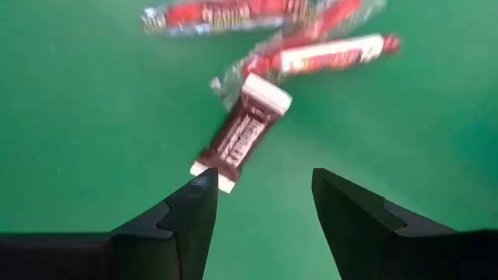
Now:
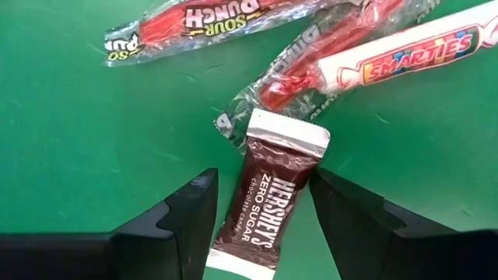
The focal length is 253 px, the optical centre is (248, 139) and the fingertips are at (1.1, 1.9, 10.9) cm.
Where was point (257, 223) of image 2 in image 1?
[233, 147]
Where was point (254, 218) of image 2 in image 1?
[232, 142]
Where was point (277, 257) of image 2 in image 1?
[239, 174]
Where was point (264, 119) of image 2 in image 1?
[255, 82]
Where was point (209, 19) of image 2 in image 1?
[217, 15]
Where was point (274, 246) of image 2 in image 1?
[238, 167]
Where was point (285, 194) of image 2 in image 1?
[256, 130]
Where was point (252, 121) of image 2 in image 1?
[248, 82]
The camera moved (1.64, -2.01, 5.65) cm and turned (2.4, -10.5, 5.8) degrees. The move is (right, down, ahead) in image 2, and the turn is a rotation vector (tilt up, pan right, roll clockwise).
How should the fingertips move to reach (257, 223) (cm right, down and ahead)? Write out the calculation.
In image 1: (233, 147)
Lens distortion: small
Corrected for the turn = (233, 147) rotated by (-2.4, 10.5, -5.8) degrees = (281, 157)
Disparity in y = 157 - 223 = -66 px
Pixels from centre = 157 - 139 = 18 px
Depth = (focal length * move down - pixels from centre * move ahead) / disparity = (253 * (-2.01) - 18 * 5.65) / (-66) = (-508.53 - 101.7) / (-66) = -610.23 / (-66) = 9.2 cm
Right of the camera = (x - centre x) * depth / focal length = (257 - 248) * 9.2 / 253 = 0.3 cm
Down from the camera = (y - centre y) * depth / focal length = (223 - 139) * 9.2 / 253 = 3.1 cm
Offset = (right, down, depth) - fingertips = (0.3, 3.1, 9.2) - (1.1, 1.9, 10.9) = (-0.8, 1.2, -1.7) cm
Between the fingers? yes
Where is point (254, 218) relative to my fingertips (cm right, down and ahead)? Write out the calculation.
In image 1: (232, 142)
Lens distortion: small
Corrected for the turn = (232, 142) rotated by (-2.4, 10.5, -5.8) degrees = (279, 152)
Disparity in y = 152 - 218 = -66 px
Pixels from centre = 152 - 139 = 13 px
Depth = (focal length * move down - pixels from centre * move ahead) / disparity = (253 * (-2.01) - 13 * 5.65) / (-66) = (-508.53 - 73.45) / (-66) = -581.98 / (-66) = 8.8 cm
Right of the camera = (x - centre x) * depth / focal length = (254 - 248) * 8.8 / 253 = 0.2 cm
Down from the camera = (y - centre y) * depth / focal length = (218 - 139) * 8.8 / 253 = 2.7 cm
Offset = (right, down, depth) - fingertips = (0.2, 2.7, 8.8) - (1.1, 1.9, 10.9) = (-0.9, 0.8, -2.1) cm
Between the fingers? yes
